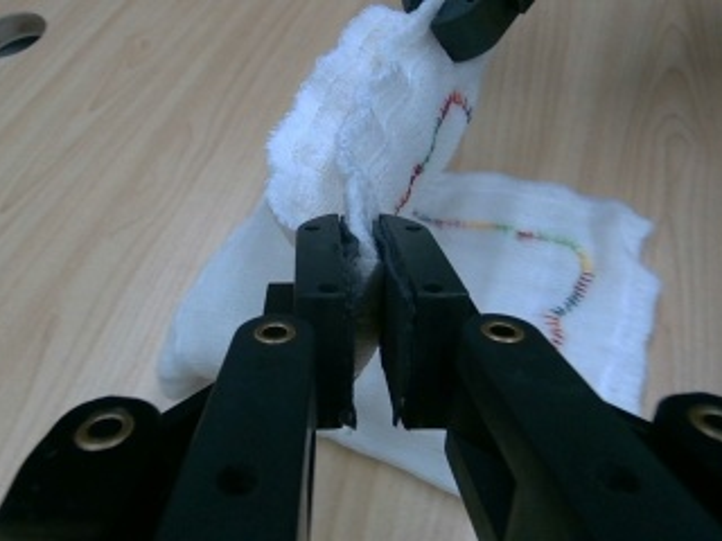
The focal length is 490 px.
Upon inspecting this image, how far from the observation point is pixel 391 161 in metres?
0.12

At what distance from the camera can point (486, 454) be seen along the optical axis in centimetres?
7.4

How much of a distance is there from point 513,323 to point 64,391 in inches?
7.01

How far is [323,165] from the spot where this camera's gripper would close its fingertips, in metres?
0.02

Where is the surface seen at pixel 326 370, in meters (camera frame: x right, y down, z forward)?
(-0.006, 0.017, 0.081)

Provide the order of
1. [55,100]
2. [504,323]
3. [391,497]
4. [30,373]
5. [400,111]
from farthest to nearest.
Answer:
[55,100] → [30,373] → [391,497] → [400,111] → [504,323]

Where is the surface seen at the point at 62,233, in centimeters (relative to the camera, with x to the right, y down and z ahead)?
(-14.2, -1.8, 22.2)

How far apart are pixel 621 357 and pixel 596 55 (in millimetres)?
183

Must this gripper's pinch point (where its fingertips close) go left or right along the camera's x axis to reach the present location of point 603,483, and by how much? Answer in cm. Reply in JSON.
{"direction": "right", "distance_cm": 2.9}

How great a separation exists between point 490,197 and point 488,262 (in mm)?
36

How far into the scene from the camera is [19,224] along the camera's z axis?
0.736 ft

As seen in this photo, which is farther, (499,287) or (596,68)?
(596,68)

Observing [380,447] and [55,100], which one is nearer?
[380,447]

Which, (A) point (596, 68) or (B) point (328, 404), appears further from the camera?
(A) point (596, 68)

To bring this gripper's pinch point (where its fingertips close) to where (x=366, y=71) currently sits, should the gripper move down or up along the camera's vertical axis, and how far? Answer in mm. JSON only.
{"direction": "up", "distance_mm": 48}

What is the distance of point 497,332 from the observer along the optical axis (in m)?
0.08

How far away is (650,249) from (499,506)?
7.28 inches

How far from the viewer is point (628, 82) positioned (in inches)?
10.69

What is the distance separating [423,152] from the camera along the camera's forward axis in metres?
0.14

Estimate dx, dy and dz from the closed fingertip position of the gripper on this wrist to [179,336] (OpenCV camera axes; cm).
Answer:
(-6.9, 3.1, 8.2)

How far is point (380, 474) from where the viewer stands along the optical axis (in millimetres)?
169

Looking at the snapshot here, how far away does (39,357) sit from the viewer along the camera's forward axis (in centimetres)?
19.0

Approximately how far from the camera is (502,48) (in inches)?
11.32

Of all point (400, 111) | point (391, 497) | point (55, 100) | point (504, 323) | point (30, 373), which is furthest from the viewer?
point (55, 100)

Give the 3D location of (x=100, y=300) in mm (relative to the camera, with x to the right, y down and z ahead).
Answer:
(-112, 13, 203)

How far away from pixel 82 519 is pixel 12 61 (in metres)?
0.35

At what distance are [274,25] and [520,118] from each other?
162mm
